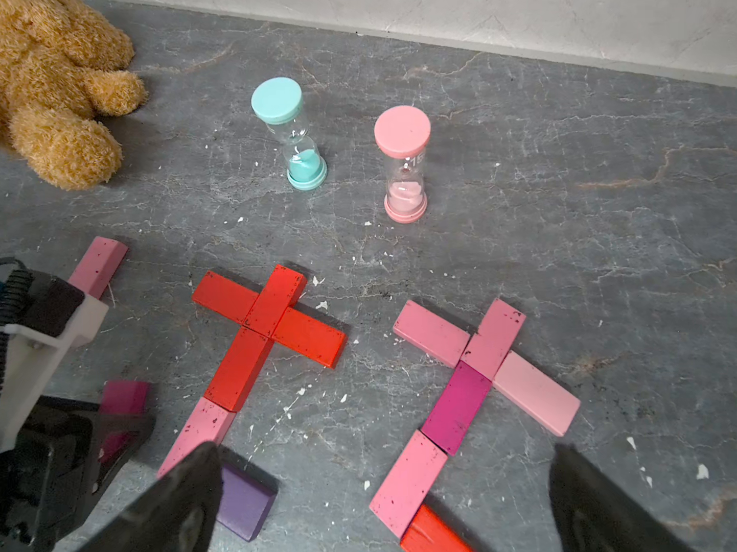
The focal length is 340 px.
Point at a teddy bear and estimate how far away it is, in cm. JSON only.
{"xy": [24, 87], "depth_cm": 38.0}
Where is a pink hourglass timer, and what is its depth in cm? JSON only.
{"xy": [402, 127], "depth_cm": 26.6}
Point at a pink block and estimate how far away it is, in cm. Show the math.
Position in the image: (402, 491)
Edges: (389, 473), (425, 494)
Size in the image = √((425 − 389)² + (494 − 473)²) = 42 px
Physical size ≈ 2.9 cm
Depth = focal length × physical size ÷ size in the image = 340 × 2.9 ÷ 42 = 23.5 cm
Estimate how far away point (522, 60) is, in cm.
42.2
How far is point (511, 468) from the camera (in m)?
0.26
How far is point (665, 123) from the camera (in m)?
0.37
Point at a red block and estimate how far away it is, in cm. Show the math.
Position in the image: (235, 376)
Edges: (221, 360), (256, 378)
Size in the image = √((256 − 221)² + (378 − 360)²) = 39 px
Physical size ≈ 3.3 cm
Depth = focal length × physical size ÷ size in the image = 340 × 3.3 ÷ 39 = 28.8 cm
